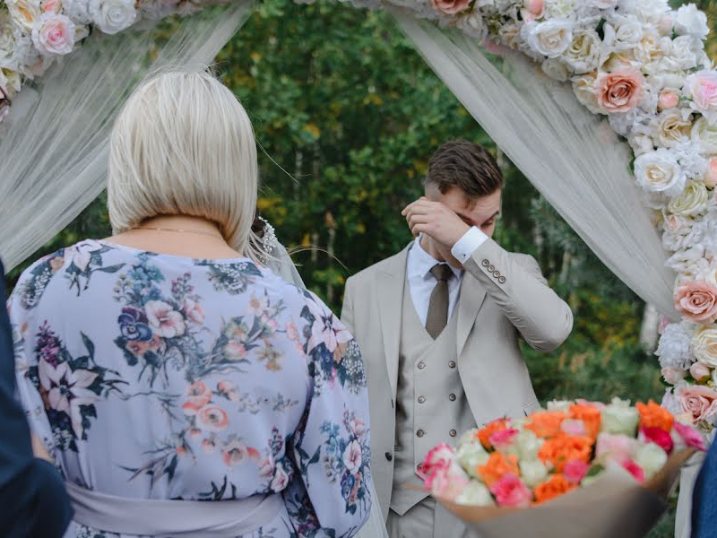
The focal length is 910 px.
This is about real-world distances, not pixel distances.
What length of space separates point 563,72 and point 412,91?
3431mm

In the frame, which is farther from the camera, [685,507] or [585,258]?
[585,258]

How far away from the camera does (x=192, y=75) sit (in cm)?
203

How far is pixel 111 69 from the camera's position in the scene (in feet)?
11.0

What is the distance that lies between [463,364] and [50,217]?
1573 millimetres

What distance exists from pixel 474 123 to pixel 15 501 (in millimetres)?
5565

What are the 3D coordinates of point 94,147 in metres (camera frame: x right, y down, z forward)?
(-0.97, -0.44, 3.33)

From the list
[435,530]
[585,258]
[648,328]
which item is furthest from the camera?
[648,328]

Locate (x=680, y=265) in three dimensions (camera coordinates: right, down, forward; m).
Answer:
(1.13, -0.01, 3.19)

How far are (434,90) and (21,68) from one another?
3815 millimetres

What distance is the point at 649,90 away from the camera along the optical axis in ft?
10.5

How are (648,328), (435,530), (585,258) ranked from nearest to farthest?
(435,530), (585,258), (648,328)

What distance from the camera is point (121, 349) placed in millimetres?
1790

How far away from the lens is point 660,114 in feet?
10.6

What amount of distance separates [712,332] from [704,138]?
2.22ft

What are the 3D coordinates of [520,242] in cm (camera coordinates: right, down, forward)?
(119, -19, 673)

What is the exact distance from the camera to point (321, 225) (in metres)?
6.56

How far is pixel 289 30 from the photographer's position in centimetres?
646

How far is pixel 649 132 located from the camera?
3226mm

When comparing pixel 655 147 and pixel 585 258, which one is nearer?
pixel 655 147

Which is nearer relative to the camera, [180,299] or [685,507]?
[180,299]

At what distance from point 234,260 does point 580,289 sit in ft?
19.7

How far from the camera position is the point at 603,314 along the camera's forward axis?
8059 millimetres
